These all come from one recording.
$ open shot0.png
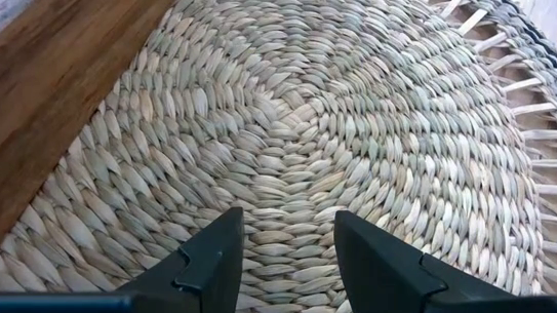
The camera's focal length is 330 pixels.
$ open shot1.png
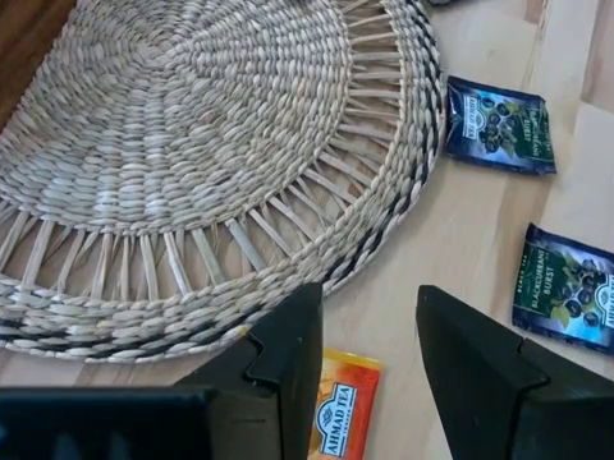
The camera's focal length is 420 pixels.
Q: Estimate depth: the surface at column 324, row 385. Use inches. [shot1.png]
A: I'd estimate 8.5 inches.
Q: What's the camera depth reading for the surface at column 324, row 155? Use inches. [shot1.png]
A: 10.2 inches or so.
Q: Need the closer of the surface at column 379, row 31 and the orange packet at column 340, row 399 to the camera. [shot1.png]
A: The nearer one is the orange packet at column 340, row 399.
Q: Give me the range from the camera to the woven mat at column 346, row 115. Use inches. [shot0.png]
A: Somewhere near 6.1 inches.
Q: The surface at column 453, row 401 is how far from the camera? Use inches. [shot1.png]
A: The surface at column 453, row 401 sits about 3.2 inches away.
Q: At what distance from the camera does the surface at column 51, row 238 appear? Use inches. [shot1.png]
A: 9.3 inches or so.
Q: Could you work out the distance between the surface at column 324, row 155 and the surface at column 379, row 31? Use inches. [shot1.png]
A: Approximately 4.3 inches.
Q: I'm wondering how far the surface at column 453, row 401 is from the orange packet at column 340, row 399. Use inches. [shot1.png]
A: Somewhere around 5.6 inches.
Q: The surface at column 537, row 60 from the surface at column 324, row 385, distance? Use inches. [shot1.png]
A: They're about 11.0 inches apart.
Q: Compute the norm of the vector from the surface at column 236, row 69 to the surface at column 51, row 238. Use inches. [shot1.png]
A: Around 5.9 inches.
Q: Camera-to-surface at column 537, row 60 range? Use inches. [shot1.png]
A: The depth is 11.7 inches.
